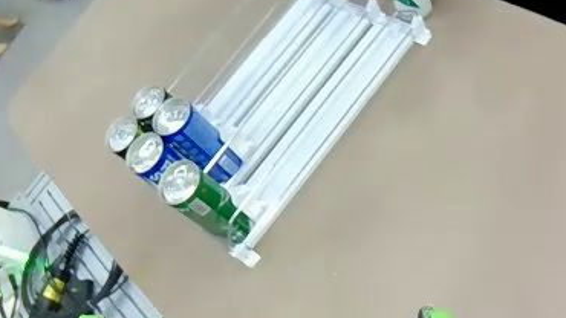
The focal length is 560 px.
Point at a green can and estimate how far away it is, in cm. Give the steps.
Pixel: (188, 190)
Edges: (194, 221), (220, 183)
Apparent span = √((220 - 194)² + (221 - 183)²) = 46 px
True span ≈ 5.1 cm
Distance = focal length × true span / apparent span = 560 × 5.1 / 46 = 62.1 cm
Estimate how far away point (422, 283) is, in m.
0.565
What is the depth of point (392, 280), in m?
0.582
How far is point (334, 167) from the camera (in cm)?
67.8
